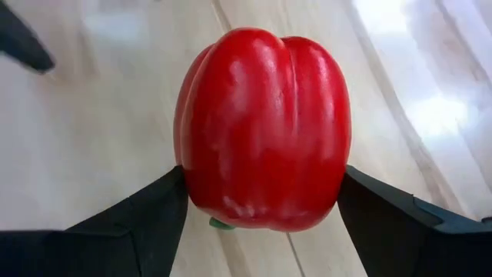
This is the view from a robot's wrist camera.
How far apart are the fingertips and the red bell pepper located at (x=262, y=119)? 38mm
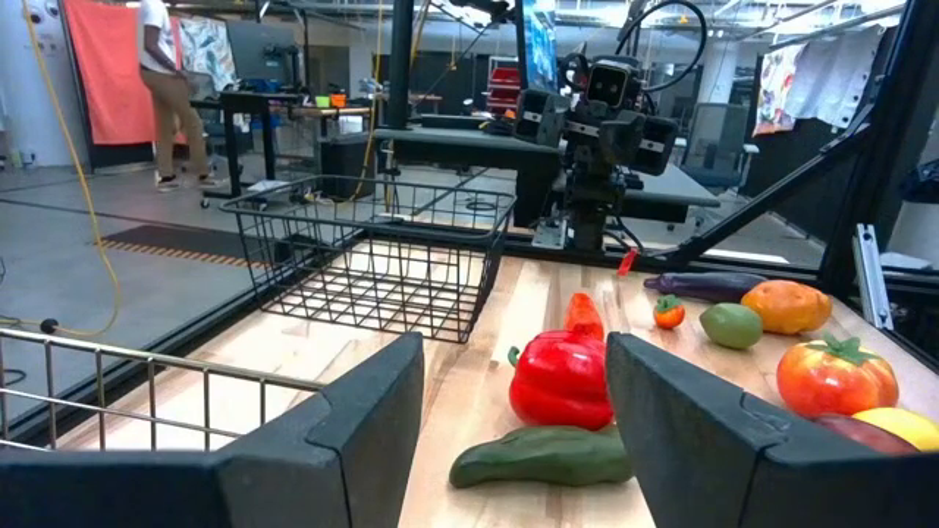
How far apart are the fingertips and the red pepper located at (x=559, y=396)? 244mm
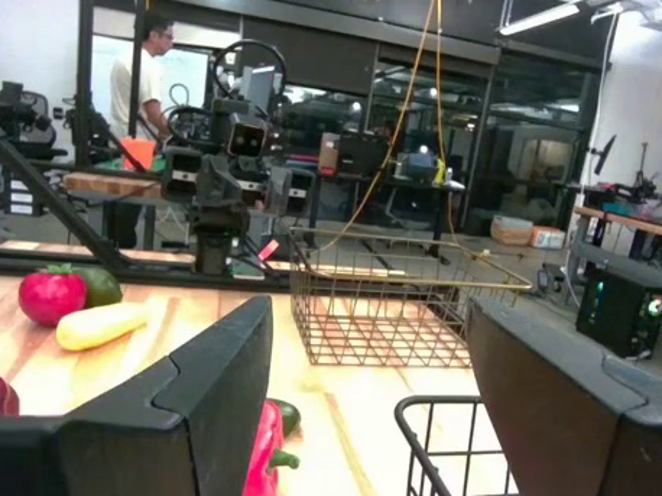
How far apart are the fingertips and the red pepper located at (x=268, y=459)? 230mm
